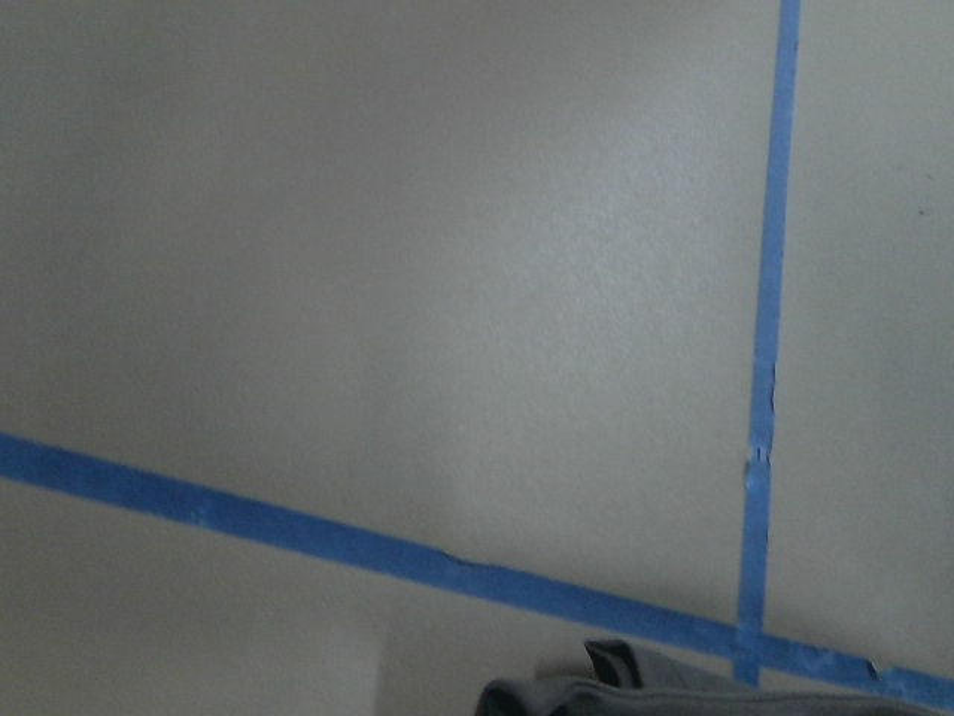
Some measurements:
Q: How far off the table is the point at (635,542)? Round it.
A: 0 cm
